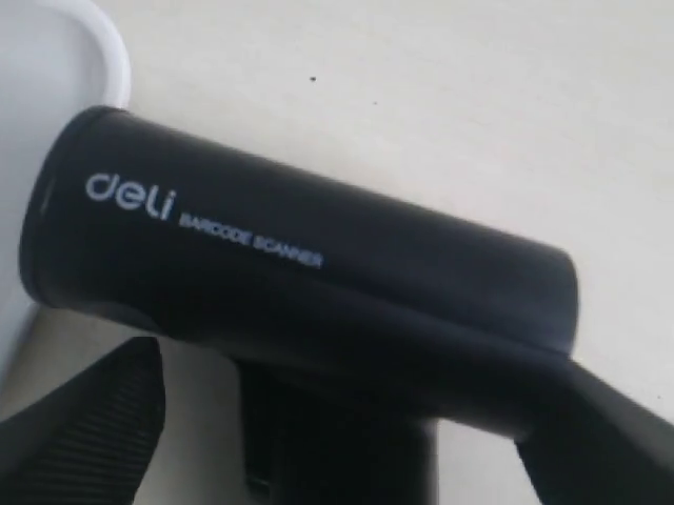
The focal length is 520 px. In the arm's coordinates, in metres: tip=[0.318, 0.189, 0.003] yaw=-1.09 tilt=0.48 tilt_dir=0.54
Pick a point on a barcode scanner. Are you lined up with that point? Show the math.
Barcode scanner: at (375, 316)
Going straight down, the gripper lands at: (333, 370)
Error right in the image ≈ 0.007 m
Error up in the image ≈ 0.013 m
Image right, in the arm's axes = (cos(yaw), sin(yaw)) = (cos(-1.09), sin(-1.09)) = (0.462, -0.887)
Image up, in the arm's axes = (-sin(yaw), cos(yaw)) = (0.887, 0.462)
Move = error right * image right + error up * image up = 0.007 * (0.462, -0.887) + 0.013 * (0.887, 0.462) = (0.015, 0.000) m
Target = tip + move = (0.318, 0.189) + (0.015, 0.000) = (0.333, 0.189) m
Length of the move = sqrt(0.015^2 + 0.000^2) = 0.015 m
Lined up (within 0.02 m)? 0.015 < 0.02, so yes
